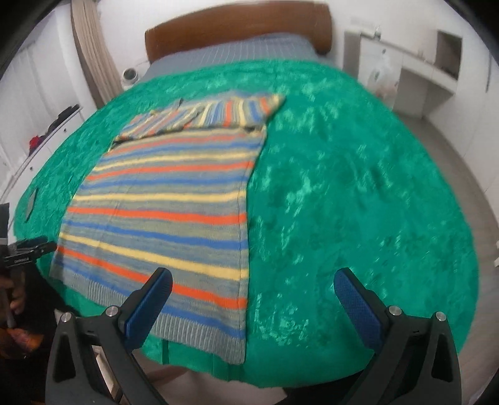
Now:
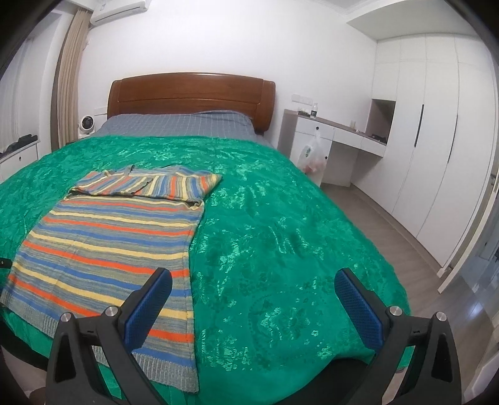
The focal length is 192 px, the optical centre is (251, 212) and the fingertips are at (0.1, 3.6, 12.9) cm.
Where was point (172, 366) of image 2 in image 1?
[218, 334]
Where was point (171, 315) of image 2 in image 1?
[222, 274]
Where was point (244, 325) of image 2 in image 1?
[310, 290]
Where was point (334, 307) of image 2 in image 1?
[417, 277]
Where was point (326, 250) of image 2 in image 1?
[413, 195]
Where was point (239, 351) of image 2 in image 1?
[297, 324]
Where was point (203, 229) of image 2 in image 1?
[266, 159]
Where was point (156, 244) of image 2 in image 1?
[208, 182]
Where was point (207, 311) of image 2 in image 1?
[266, 270]
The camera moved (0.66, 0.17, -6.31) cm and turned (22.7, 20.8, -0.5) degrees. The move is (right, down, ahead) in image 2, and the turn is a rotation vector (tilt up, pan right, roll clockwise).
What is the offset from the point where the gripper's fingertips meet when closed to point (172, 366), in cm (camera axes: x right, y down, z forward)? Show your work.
Same point in image 1: (218, 334)
Lens distortion: too large to triangulate
Estimated depth ≈ 13.4 cm
Right of the camera ≈ -8.0 cm
Down from the camera ≈ 15.5 cm
From the fingertips = (right, down, depth) - fingertips = (-8.0, 15.5, 13.4) - (0.1, 3.6, 12.9) = (-8.1, 11.9, 0.5) cm
Between the fingers? no
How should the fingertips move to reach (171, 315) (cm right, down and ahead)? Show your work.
Same point in image 1: (222, 274)
Lens distortion: too large to triangulate
Estimated depth ≈ 18.4 cm
Right of the camera ≈ -9.1 cm
Down from the camera ≈ 11.8 cm
From the fingertips = (right, down, depth) - fingertips = (-9.1, 11.8, 18.4) - (0.1, 3.6, 12.9) = (-9.2, 8.2, 5.5) cm
Between the fingers? no
